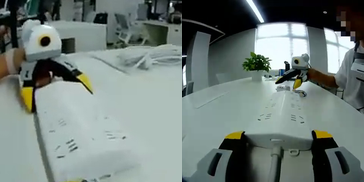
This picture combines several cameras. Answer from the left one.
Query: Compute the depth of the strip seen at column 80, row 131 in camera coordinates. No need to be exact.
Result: It's 19 cm away.
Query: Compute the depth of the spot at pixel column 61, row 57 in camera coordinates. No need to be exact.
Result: It's 41 cm away.
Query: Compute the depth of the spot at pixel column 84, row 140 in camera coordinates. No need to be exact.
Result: It's 18 cm away.
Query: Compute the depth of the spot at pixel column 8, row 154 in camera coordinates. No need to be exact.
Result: It's 21 cm away.
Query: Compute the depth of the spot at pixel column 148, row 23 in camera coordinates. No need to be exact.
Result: It's 337 cm away.
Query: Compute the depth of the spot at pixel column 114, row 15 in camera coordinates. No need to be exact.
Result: It's 441 cm away.
